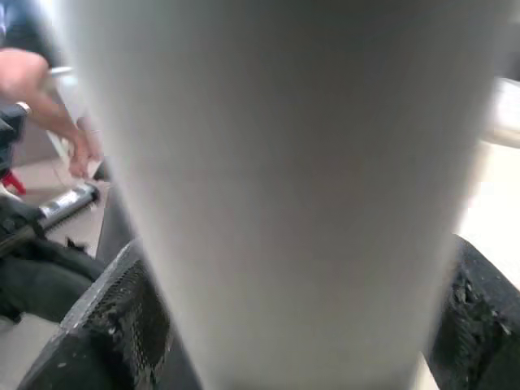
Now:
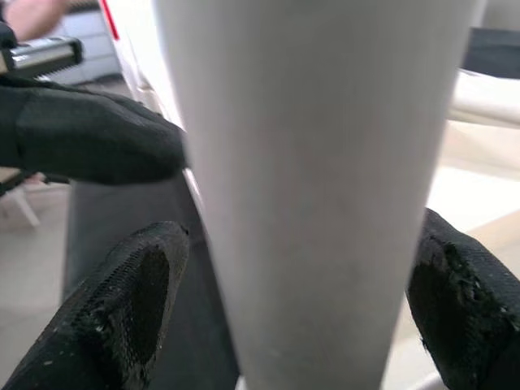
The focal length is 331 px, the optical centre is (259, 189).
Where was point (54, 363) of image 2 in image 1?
on the gripper
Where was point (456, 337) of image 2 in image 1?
on the gripper
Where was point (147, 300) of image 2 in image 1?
on the gripper
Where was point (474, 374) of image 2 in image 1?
on the gripper
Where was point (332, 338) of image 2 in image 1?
out of view
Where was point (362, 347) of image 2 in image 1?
out of view
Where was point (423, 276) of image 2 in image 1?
on the gripper
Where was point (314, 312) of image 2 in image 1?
out of view
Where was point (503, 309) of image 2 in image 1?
on the gripper
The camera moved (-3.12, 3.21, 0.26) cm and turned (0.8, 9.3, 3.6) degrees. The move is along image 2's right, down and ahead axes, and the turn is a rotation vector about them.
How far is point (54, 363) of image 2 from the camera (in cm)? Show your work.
In image 1: it moves with the camera, so can't triangulate
Estimated depth ≈ 5.3 cm
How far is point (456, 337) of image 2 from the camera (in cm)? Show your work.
In image 1: it moves with the camera, so can't triangulate
Estimated depth ≈ 6.6 cm
